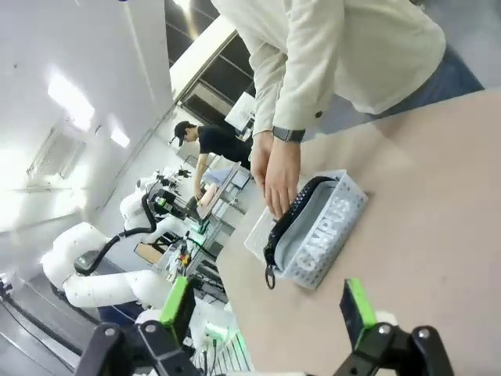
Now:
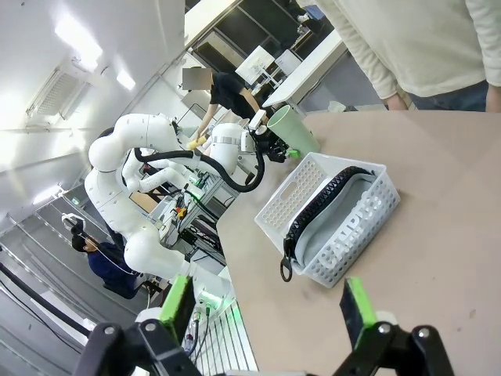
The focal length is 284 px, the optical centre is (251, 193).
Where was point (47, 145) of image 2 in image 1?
[49, 204]
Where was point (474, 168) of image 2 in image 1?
[429, 155]
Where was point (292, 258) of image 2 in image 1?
[273, 266]
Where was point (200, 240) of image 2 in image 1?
[206, 285]
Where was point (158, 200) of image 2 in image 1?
[163, 251]
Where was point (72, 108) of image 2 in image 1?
[70, 167]
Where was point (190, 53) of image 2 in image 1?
[180, 107]
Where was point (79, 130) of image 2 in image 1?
[79, 189]
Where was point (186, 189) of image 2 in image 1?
[188, 236]
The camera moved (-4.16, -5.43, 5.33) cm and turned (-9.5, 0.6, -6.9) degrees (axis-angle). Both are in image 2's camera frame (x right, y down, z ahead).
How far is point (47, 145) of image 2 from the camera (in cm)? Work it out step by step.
Same point in image 1: (49, 204)
Lens distortion: too large to triangulate
Depth ≈ 289.0 cm
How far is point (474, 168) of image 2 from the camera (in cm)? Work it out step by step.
Same point in image 1: (429, 155)
Lens distortion: too large to triangulate
Depth ≈ 32.9 cm
